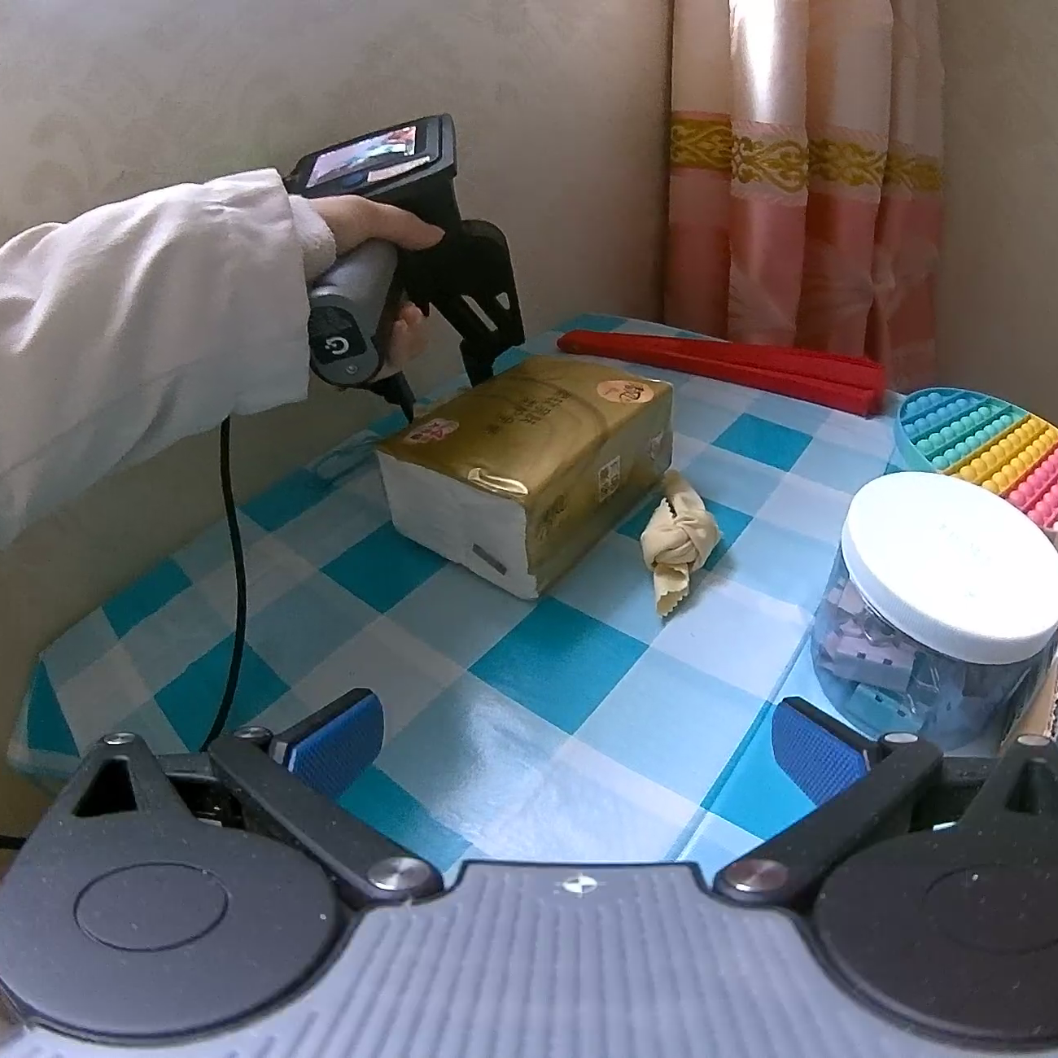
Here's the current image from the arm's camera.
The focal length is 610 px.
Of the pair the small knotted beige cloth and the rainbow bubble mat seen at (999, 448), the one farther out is the rainbow bubble mat.
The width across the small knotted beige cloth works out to 1.3 inches.
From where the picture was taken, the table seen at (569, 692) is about 9.6 inches away.
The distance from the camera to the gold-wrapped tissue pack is 10.2 inches.
